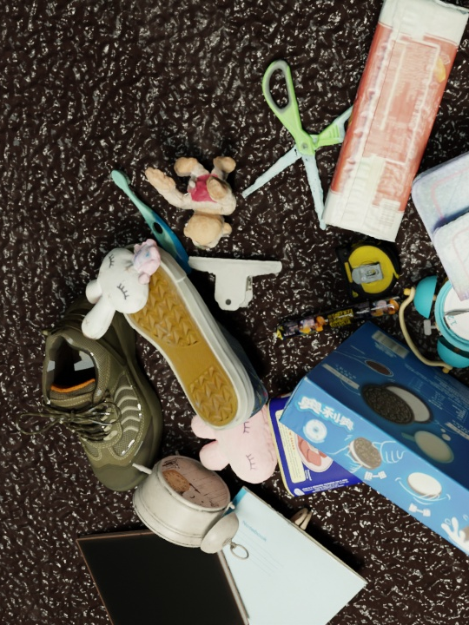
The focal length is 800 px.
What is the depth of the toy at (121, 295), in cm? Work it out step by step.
Endpoints: (135, 244), (102, 336)
True size: about 10.1 cm
Size in the image = sqrt((135 - 102)^2 + (336 - 244)^2) = 98 px
Distance = focal length * true size / size in the image = 800 * 10.1 / 98 = 82.4 cm
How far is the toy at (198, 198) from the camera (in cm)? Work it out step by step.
Endpoints: (195, 158), (195, 246)
True size: about 8.9 cm
Size in the image = 246 - 158 = 88 px
Distance = focal length * true size / size in the image = 800 * 8.9 / 88 = 80.9 cm
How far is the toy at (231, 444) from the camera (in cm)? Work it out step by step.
Endpoints: (191, 429), (273, 429)
True size: about 9.2 cm
Size in the image = 273 - 191 = 82 px
Distance = focal length * true size / size in the image = 800 * 9.2 / 82 = 89.8 cm
